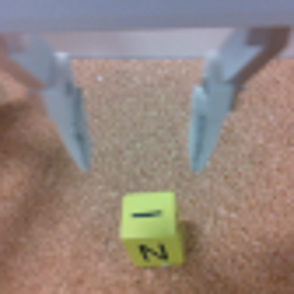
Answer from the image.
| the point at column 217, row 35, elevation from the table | 18mm |
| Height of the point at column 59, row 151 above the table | 0mm |
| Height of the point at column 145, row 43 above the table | 16mm |
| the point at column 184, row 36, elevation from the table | 20mm |
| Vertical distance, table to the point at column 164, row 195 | 38mm |
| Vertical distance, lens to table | 231mm |
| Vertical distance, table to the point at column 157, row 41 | 16mm |
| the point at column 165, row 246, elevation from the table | 24mm |
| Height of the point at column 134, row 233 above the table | 36mm |
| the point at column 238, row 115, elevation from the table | 0mm |
